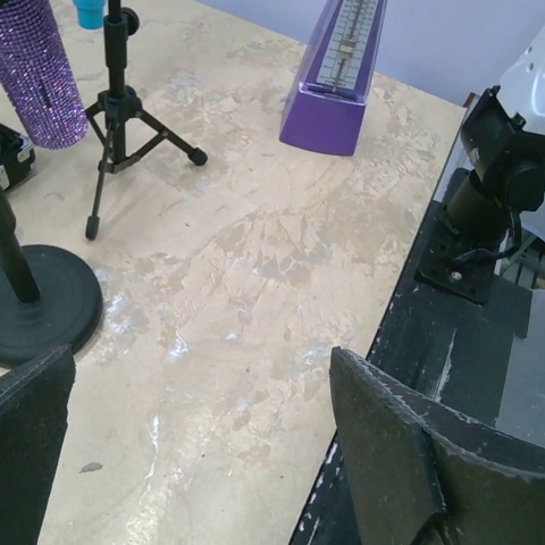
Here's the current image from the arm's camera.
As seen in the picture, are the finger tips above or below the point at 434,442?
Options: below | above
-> above
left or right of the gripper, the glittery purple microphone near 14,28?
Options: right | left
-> left
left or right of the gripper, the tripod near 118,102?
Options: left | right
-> left
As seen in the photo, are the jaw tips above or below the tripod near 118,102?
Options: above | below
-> below
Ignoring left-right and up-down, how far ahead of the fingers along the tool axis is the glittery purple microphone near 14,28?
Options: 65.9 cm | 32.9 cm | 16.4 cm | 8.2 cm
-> 16.4 cm
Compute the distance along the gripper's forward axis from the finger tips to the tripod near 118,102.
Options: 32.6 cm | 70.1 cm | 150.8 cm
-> 32.6 cm
